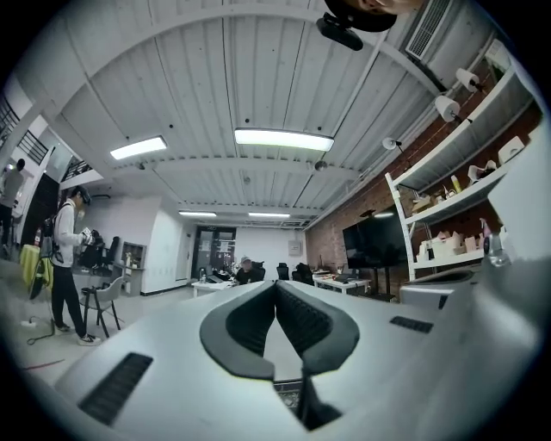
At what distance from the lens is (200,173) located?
2493 millimetres

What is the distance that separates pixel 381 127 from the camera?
1381 mm

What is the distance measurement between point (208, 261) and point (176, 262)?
45.61 inches

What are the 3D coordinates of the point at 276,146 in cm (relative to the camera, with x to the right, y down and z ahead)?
(5.1, -116.5, 194.0)

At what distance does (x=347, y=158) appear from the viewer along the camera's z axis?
2.11m

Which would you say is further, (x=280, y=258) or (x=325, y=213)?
(x=280, y=258)

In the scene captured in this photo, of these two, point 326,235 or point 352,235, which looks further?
point 326,235

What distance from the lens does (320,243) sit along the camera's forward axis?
411.4 centimetres

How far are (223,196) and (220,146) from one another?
1767 millimetres

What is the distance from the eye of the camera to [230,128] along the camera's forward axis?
1594 millimetres

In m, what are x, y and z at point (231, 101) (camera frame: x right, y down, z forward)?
(-0.514, -1.429, 1.212)

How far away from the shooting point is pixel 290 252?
4.79 meters

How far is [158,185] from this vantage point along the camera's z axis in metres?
2.68

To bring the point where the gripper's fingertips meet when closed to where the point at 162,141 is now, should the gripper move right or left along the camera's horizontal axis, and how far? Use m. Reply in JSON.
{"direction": "left", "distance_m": 1.426}

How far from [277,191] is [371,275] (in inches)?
107.02

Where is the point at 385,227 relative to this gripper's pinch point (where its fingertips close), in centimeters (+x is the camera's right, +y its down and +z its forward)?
(141.5, 6.1, 124.7)

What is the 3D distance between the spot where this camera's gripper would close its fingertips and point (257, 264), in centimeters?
253.4

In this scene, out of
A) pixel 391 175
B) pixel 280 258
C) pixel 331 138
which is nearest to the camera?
pixel 331 138

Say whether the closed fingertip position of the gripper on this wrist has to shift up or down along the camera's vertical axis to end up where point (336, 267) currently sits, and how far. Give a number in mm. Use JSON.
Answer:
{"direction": "down", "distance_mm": 1220}

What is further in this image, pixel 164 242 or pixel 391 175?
pixel 164 242

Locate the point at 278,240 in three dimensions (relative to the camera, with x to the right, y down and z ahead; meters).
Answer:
(0.185, 0.837, 4.898)

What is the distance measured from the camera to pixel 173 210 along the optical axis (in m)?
3.63

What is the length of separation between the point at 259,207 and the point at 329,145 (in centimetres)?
285.3

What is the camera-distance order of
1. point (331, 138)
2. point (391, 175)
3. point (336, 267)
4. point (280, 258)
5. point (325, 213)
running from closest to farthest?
point (331, 138) → point (391, 175) → point (336, 267) → point (325, 213) → point (280, 258)

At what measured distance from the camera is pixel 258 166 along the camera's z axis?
2.13 meters

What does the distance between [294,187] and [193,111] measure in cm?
247.2

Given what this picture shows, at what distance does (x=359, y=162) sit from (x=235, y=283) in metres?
3.24
